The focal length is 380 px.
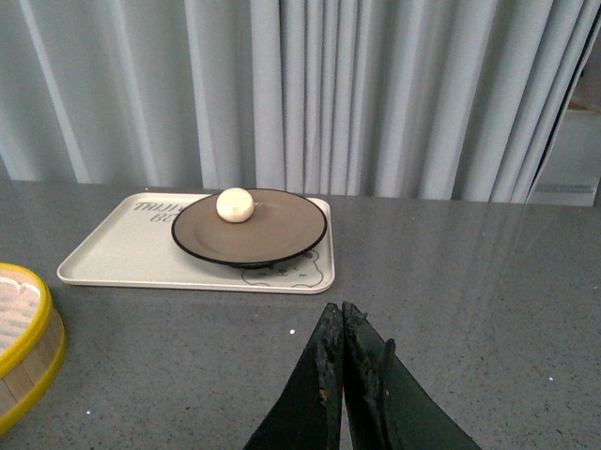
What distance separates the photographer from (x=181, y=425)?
325 millimetres

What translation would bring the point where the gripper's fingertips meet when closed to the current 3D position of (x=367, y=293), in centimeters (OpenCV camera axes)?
(7.9, 6.1, 38.6)

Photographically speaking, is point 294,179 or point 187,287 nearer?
point 187,287

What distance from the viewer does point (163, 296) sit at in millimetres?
477

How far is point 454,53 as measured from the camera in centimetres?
60.7

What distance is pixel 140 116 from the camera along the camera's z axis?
0.678 m

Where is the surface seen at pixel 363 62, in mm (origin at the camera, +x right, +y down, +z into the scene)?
(103, -274, 609)

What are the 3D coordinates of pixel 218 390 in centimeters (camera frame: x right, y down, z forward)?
(-7.9, 15.4, 35.5)

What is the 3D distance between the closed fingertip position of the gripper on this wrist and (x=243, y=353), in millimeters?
321

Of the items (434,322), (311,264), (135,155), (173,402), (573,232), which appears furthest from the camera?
(135,155)

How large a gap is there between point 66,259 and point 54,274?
0.036 meters

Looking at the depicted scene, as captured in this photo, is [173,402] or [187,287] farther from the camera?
[187,287]

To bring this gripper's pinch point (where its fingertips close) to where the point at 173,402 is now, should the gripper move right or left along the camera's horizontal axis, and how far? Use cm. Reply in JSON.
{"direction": "left", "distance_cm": 12.6}

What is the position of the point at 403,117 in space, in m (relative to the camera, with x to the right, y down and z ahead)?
(0.181, -0.198, 0.660)

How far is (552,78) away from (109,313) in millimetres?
739

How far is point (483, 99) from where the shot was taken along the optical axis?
0.657 metres

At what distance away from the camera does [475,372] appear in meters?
0.379

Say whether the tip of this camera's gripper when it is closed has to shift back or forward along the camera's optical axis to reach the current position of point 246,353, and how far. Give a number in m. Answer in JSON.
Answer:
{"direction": "forward", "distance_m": 0.294}

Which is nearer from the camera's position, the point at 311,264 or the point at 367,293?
the point at 367,293

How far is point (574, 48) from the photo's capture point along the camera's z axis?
0.571 metres

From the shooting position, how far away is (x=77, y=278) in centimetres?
48.9

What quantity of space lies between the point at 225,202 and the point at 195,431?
0.335 meters

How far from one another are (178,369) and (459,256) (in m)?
0.425

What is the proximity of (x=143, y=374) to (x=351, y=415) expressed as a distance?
1.147 feet

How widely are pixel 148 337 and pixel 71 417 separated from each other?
104 mm

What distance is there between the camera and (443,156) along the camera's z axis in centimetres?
69.5

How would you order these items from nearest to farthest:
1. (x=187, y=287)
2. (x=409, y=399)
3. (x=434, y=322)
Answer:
(x=409, y=399) → (x=434, y=322) → (x=187, y=287)
